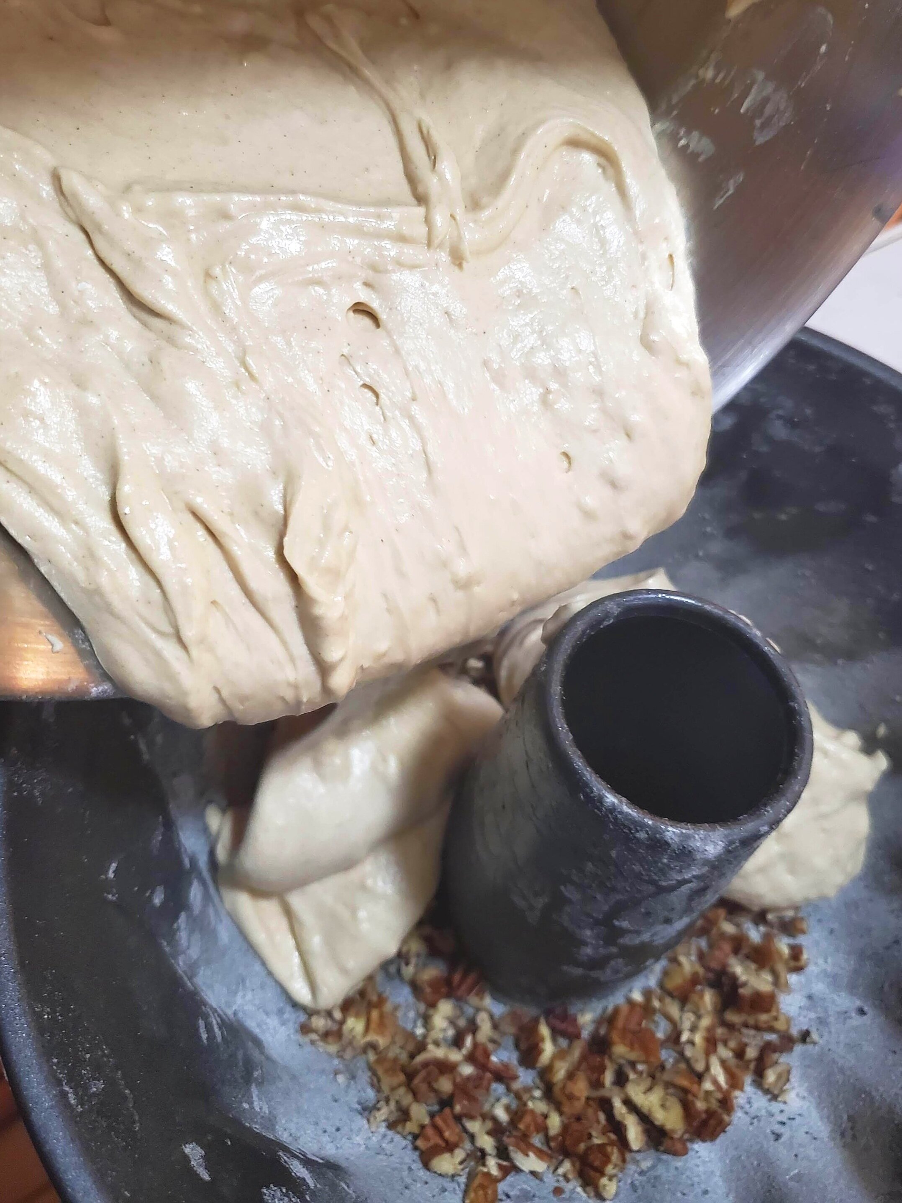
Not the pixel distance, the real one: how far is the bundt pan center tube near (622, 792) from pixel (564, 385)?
9.4 cm
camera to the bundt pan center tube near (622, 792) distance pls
26.0 cm
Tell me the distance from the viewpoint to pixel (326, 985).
28.3 cm
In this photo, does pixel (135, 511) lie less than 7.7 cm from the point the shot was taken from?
no
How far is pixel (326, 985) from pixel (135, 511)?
14.6 cm
